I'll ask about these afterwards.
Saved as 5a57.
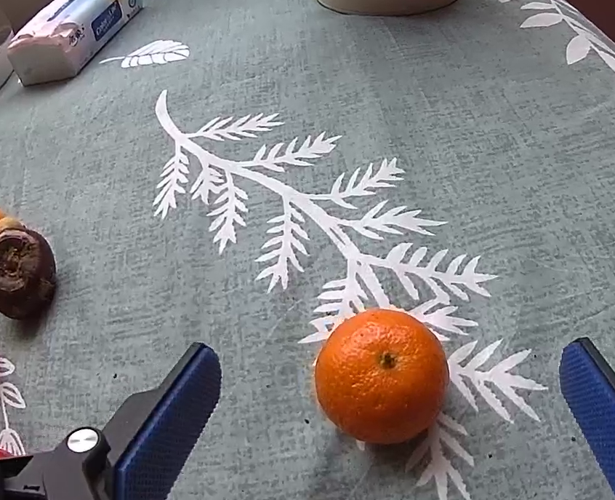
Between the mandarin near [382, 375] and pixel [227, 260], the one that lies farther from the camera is pixel [227, 260].
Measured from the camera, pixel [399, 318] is 5.0 inches away.
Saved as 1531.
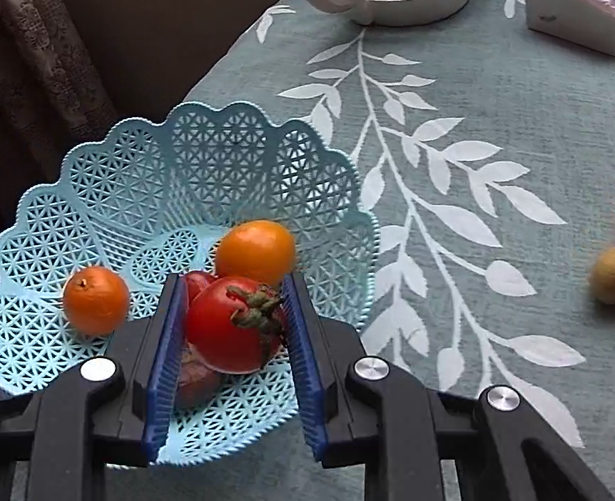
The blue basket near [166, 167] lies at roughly 10.9 inches from the camera.
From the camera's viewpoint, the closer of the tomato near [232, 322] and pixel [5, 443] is pixel [5, 443].
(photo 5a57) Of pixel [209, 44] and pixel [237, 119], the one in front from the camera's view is pixel [237, 119].
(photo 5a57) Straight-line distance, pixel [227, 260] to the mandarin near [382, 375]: 3.7 inches.
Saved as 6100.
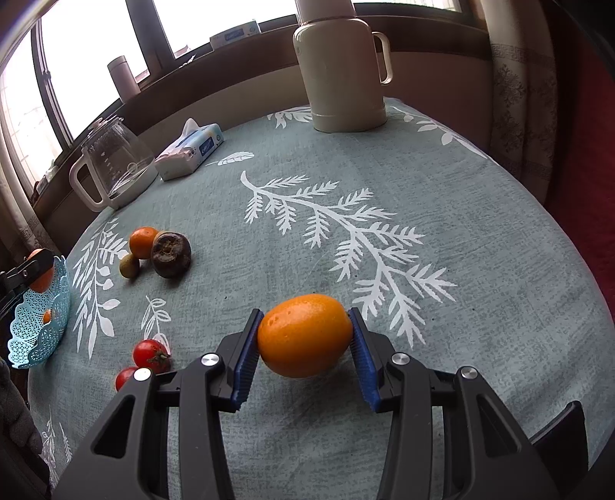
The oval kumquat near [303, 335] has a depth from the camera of 3.5 inches.
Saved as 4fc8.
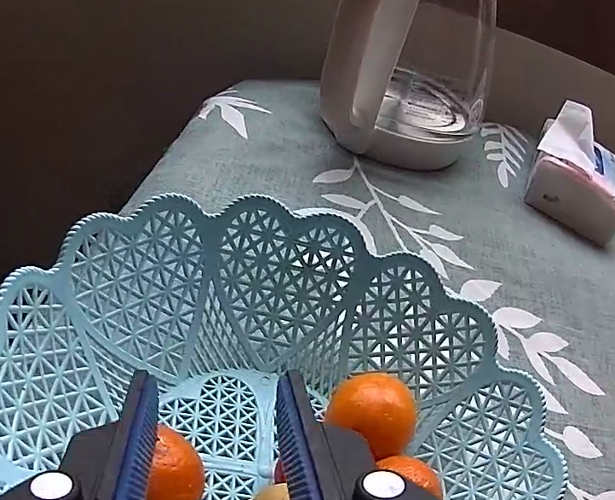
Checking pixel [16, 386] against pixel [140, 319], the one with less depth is pixel [16, 386].
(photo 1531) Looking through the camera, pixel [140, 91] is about 36.7 inches away.
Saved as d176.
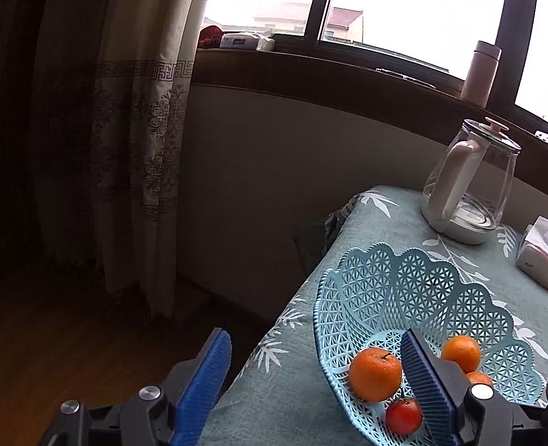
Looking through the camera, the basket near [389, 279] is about 10.2 inches away.
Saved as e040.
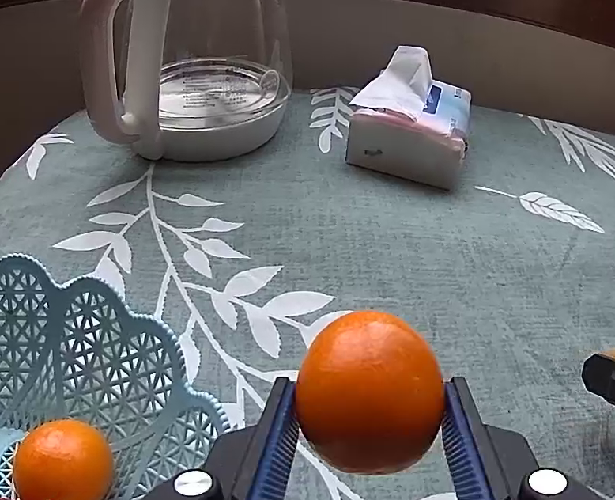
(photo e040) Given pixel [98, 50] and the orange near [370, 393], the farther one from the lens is pixel [98, 50].
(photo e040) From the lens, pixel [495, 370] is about 9.5 inches away.
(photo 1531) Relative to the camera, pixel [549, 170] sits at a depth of 9.5 inches.
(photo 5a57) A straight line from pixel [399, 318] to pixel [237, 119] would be 6.3 inches long.
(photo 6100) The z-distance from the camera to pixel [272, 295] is 6.3 inches.
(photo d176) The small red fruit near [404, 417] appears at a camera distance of 6.0 inches.
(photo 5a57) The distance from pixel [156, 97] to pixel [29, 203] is 4.3 inches.
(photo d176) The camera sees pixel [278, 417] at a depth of 6.6 inches.
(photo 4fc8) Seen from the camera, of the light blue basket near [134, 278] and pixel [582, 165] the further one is pixel [582, 165].
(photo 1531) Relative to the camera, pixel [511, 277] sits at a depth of 8.5 inches.
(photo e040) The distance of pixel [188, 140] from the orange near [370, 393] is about 12.5 inches.
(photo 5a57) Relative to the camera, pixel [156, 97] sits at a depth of 10.7 inches.
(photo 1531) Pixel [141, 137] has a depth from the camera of 10.6 inches.
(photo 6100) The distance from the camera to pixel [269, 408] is 4.3 inches.
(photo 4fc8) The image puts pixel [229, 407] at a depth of 8.4 inches.
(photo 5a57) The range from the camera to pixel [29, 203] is 9.7 inches.
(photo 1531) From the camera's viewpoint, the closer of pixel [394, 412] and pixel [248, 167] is pixel [394, 412].
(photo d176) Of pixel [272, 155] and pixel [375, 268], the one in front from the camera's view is pixel [375, 268].
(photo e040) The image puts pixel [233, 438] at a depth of 3.7 inches.
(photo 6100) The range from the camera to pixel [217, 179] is 11.8 inches.
